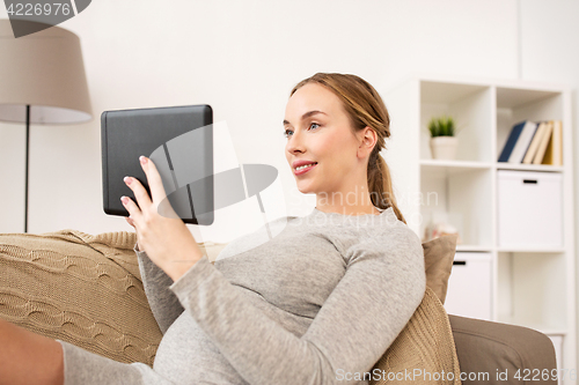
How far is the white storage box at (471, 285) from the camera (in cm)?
189.7
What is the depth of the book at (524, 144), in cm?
207.4
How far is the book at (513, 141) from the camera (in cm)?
213.5
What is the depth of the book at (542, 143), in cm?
206.4
